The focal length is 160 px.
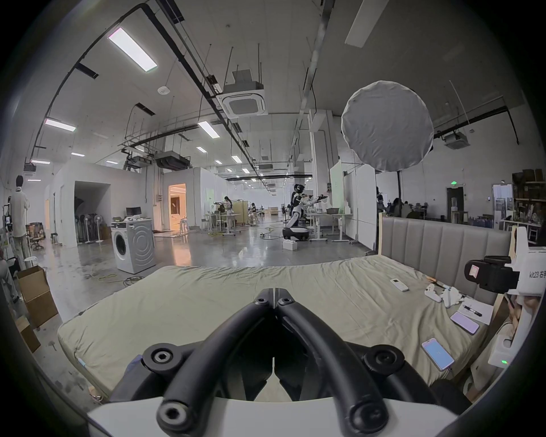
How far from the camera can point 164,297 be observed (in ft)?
2.328

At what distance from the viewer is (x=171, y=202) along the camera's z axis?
22.708 feet

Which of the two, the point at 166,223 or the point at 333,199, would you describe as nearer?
the point at 333,199

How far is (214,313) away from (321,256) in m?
2.579

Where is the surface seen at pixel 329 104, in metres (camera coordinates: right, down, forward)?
(2.286, -4.675, 5.283)

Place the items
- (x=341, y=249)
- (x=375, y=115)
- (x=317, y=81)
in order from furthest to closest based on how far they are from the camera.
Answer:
1. (x=317, y=81)
2. (x=341, y=249)
3. (x=375, y=115)

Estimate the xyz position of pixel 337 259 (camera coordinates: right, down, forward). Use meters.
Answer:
(1.118, 0.703, 2.648)

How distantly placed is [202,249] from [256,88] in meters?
3.919

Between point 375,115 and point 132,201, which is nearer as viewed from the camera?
point 375,115

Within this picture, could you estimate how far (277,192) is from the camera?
26.604 feet

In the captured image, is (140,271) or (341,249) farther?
(341,249)

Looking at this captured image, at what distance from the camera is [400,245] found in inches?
38.48

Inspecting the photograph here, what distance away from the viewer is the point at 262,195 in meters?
8.068

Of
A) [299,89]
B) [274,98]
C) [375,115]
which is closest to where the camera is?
[375,115]

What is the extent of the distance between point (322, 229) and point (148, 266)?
551.7 cm

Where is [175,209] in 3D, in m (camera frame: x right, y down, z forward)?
(-4.797, -0.460, 6.987)

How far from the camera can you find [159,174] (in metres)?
6.561

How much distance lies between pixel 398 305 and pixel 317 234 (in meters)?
4.136

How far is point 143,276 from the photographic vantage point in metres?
1.829

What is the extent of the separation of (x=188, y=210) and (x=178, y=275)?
673.8 centimetres

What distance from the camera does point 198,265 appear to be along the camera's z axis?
2.644 m

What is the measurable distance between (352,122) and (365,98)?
0.257 meters

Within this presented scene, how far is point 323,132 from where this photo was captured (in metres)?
6.130
